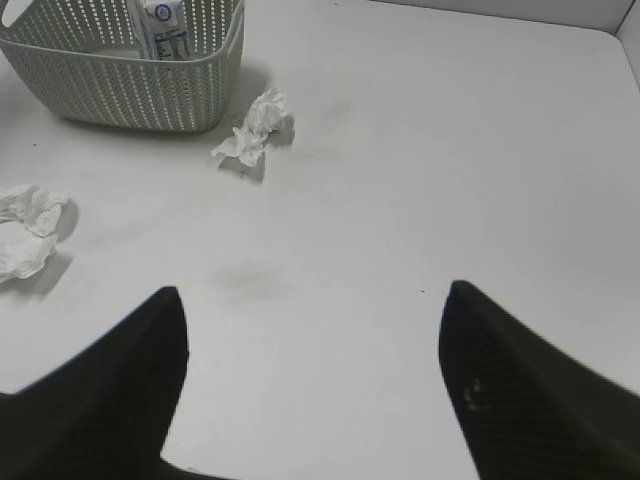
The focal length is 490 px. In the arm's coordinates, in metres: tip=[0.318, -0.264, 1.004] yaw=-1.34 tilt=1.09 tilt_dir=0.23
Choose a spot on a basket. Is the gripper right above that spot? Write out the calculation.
Basket: at (107, 80)
Going straight down, the gripper lands: below the picture
Gap right in the picture ≈ -0.167 m
Gap up in the picture ≈ 0.293 m
Picture right, in the arm's axes = (cos(yaw), sin(yaw)) = (cos(-1.34), sin(-1.34)) = (0.229, -0.973)
Picture up, in the arm's axes = (-sin(yaw), cos(yaw)) = (0.973, 0.229)
Move = gap right · picture right + gap up · picture up = -0.167 · (0.229, -0.973) + 0.293 · (0.973, 0.229) = (0.247, 0.230) m
Goal = tip + move = (0.318, -0.264) + (0.247, 0.230) = (0.565, -0.034) m
Length of the move = √(0.247² + 0.230²) = 0.338 m
Lined up (within 0.02 m)? 0.338 ≥ 0.02, so no
